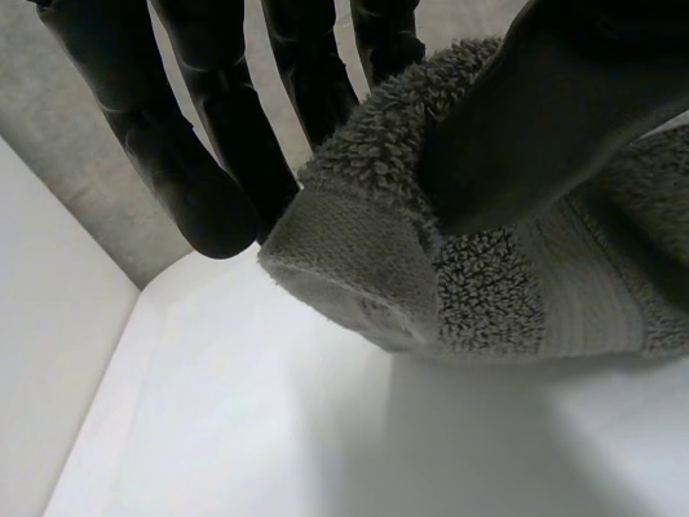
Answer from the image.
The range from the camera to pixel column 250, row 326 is 40.6 centimeters.
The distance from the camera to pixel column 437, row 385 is 23.2 centimeters.
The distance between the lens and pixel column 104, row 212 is 64.9 centimeters.
